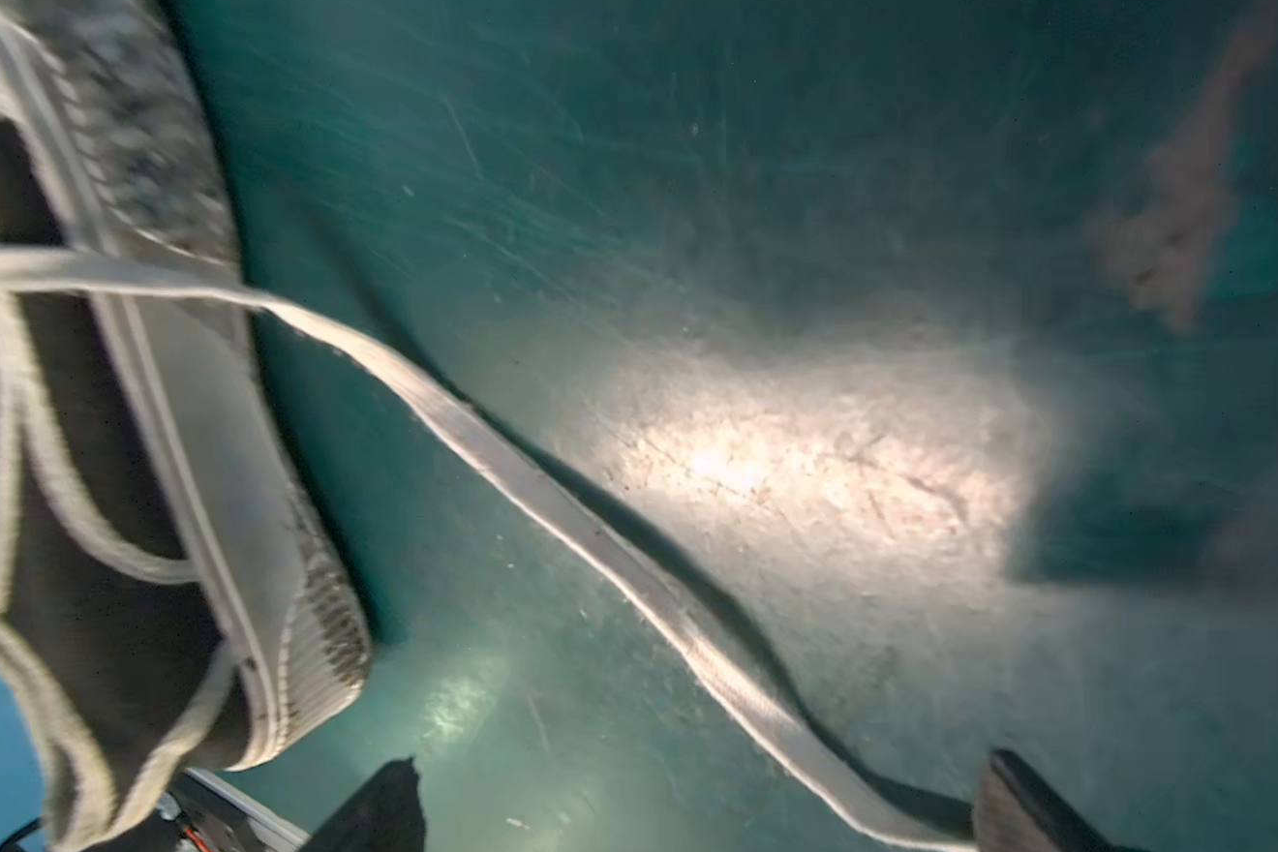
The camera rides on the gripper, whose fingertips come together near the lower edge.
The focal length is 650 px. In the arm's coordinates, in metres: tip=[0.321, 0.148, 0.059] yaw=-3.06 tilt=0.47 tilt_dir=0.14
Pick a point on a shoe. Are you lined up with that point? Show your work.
Shoe: pixel (50, 451)
Where the gripper would land: (785, 576)
Offset right in the image ≈ -0.148 m
Offset up in the image ≈ 0.016 m
Image right, in the arm's axes = (cos(yaw), sin(yaw)) = (cos(-3.06), sin(-3.06)) = (-0.997, -0.082)
Image up, in the arm's axes = (-sin(yaw), cos(yaw)) = (0.082, -0.997)
Move = offset right × image right + offset up × image up = -0.148 × (-0.997, -0.082) + 0.016 × (0.082, -0.997) = (0.149, -0.004) m
New position = tip + move = (0.321, 0.148) + (0.149, -0.004) = (0.470, 0.144) m
Distance to move = √(0.149² + (-0.004)²) = 0.149 m
Lined up (within 0.02 m)? 0.149 ≥ 0.02, so no
